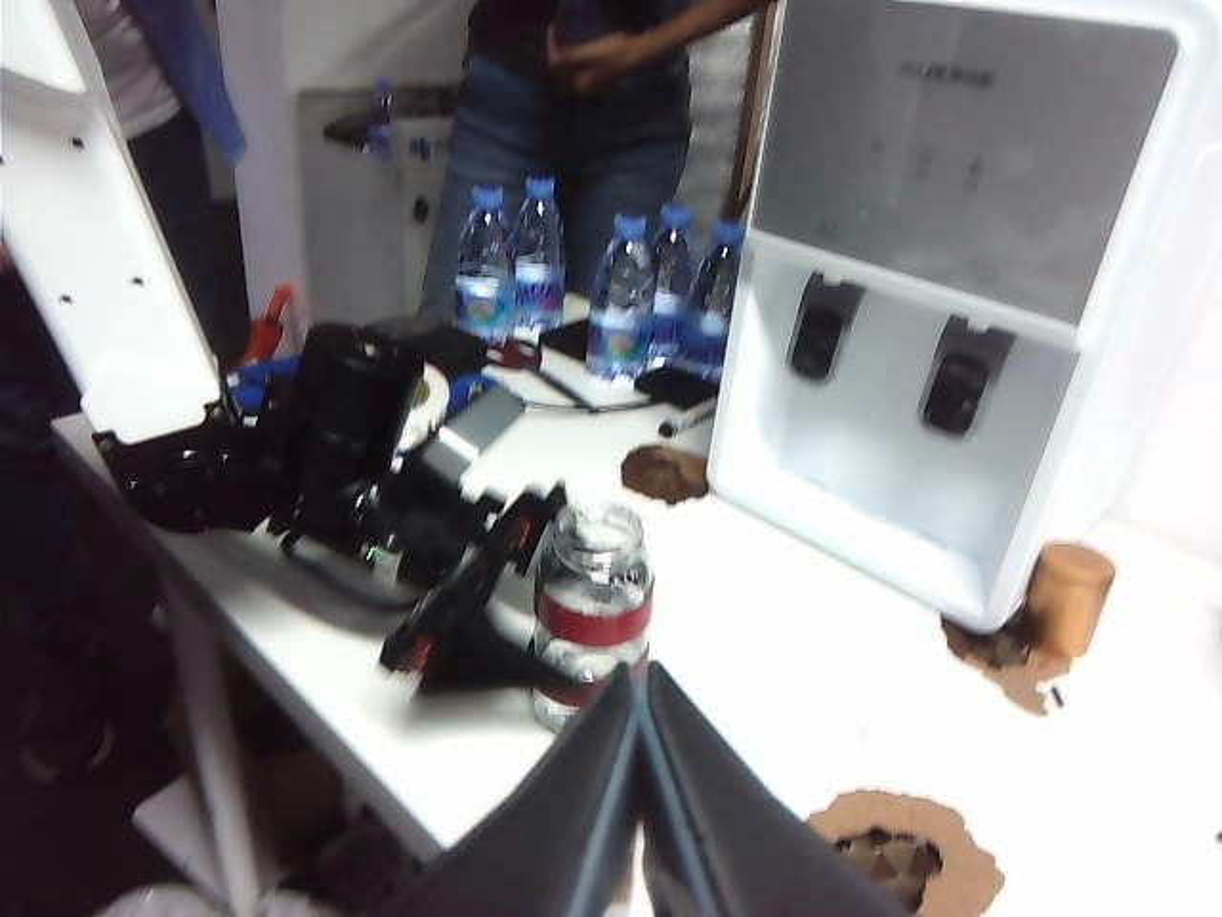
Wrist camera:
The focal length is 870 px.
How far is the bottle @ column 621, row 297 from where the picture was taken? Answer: The bottle @ column 621, row 297 is at a depth of 86.8 cm.
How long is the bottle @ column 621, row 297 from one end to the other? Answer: End to end, the bottle @ column 621, row 297 spans about 16.1 cm.
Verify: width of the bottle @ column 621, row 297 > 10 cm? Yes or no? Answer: no
